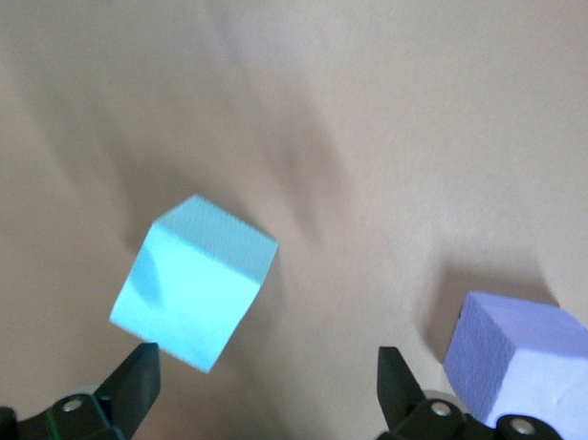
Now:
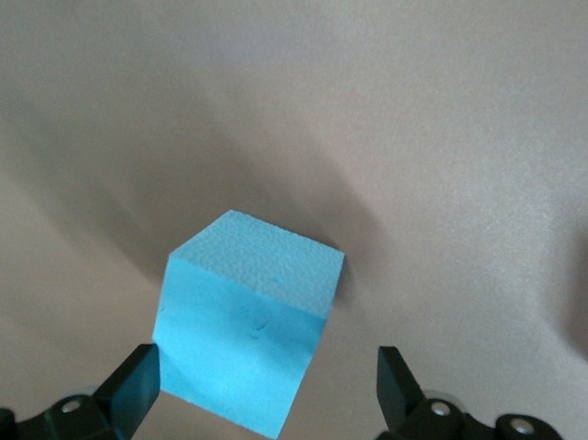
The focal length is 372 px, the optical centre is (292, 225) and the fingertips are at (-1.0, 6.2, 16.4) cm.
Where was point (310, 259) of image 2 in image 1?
[253, 243]
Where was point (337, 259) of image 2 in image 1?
[272, 246]
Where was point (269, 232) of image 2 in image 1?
[224, 218]
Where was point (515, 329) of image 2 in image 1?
[392, 325]
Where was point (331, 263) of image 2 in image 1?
[268, 249]
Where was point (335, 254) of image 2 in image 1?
[271, 243]
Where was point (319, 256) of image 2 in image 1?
[260, 242]
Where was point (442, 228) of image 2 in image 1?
[355, 239]
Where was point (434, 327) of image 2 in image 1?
[335, 314]
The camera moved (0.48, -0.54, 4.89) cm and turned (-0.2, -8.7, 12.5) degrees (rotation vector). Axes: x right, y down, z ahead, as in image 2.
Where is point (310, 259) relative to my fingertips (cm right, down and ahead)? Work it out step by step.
Same point in image 1: (253, 243)
Lens distortion: small, but the point shifts too little to triangulate reliably
Estimated depth ≈ 15.7 cm
Right of the camera = (x - centre x) × depth / focal length = (310 - 292) × 15.7 / 372 = 0.8 cm
Down from the camera = (y - centre y) × depth / focal length = (259 - 225) × 15.7 / 372 = 1.4 cm
From the fingertips = (right, down, depth) - fingertips = (0.8, 1.4, 15.7) - (-1.0, 6.2, 16.4) = (1.8, -4.8, -0.7) cm
Would the fingertips close on that exact spot? no
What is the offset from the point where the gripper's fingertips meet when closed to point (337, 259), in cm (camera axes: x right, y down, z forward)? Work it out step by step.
Same point in image 1: (272, 246)
Lens distortion: small
Corrected for the turn = (272, 246) rotated by (0.2, 8.7, -12.5) degrees = (333, 242)
Shift in y = 242 - 259 = -17 px
Pixels from centre = 242 - 225 = 17 px
Depth = (focal length × move down - pixels from centre × move ahead) / shift = (372 × (-0.54) - 17 × 4.89) / (-17) = (-200.88 - 83.13) / (-17) = -284.01 / (-17) = 16.7 cm
Right of the camera = (x - centre x) × depth / focal length = (337 - 292) × 16.7 / 372 = 2.0 cm
Down from the camera = (y - centre y) × depth / focal length = (259 - 225) × 16.7 / 372 = 1.5 cm
From the fingertips = (right, down, depth) - fingertips = (2.0, 1.5, 16.7) - (-1.0, 6.2, 16.4) = (3.0, -4.7, 0.3) cm
Would the fingertips close on that exact spot? no
